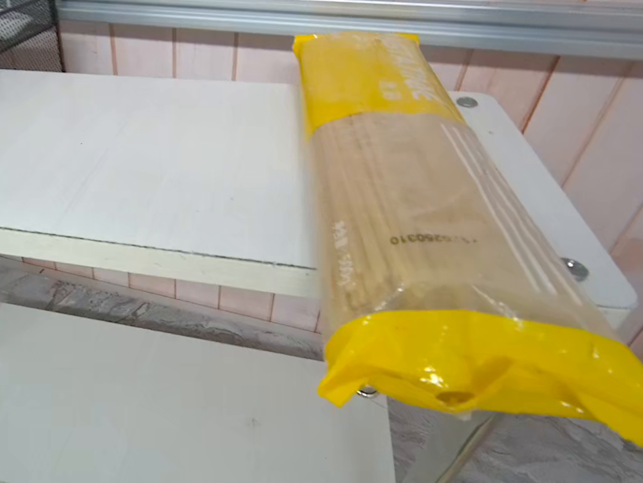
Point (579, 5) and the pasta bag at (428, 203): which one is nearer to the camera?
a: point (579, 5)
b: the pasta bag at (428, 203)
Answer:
b: the pasta bag at (428, 203)
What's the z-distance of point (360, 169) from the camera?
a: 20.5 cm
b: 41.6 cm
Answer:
a: 20.5 cm
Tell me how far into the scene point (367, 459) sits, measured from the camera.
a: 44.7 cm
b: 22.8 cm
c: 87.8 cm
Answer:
a: 44.7 cm
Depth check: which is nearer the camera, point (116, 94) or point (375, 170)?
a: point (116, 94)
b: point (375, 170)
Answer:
b: point (375, 170)
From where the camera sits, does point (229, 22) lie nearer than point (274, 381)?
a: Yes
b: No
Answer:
a: Yes
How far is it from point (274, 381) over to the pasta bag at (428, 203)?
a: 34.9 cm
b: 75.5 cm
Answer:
a: 34.9 cm
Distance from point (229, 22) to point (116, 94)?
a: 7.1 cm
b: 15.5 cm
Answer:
b: 15.5 cm
